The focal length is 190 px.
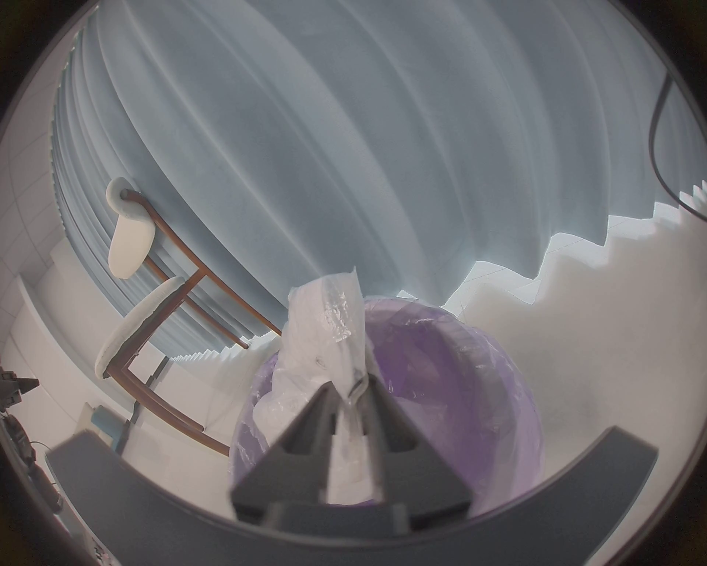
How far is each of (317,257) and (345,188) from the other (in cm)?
14.1

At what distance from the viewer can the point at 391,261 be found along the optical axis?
1.393 ft

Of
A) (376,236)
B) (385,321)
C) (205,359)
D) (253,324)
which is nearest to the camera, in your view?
(385,321)

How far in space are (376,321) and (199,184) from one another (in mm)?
497

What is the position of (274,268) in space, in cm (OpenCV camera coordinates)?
(-20.7, -3.9, 48.1)

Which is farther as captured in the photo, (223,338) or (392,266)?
(223,338)

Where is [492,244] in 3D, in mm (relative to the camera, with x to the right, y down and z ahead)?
(287, -79, 341)

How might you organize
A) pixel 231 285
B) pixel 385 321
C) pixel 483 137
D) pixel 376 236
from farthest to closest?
pixel 231 285
pixel 376 236
pixel 483 137
pixel 385 321

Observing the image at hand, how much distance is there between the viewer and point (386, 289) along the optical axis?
0.469 metres

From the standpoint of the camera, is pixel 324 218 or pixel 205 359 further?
pixel 205 359

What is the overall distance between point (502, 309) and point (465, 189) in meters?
0.244

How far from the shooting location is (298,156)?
0.303m

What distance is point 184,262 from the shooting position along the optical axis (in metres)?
0.567

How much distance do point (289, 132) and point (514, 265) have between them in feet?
1.649

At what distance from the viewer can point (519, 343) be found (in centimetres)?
26.0

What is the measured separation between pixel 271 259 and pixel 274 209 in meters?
0.199

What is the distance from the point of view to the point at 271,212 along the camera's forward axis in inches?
11.82

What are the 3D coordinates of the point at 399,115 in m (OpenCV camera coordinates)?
(0.070, -0.254, 0.231)

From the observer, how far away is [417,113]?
24.1 centimetres

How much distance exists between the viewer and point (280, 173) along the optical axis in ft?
0.957

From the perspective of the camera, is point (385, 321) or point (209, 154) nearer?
point (385, 321)

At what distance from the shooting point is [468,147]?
23.8cm

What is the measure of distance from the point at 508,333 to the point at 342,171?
0.413 m
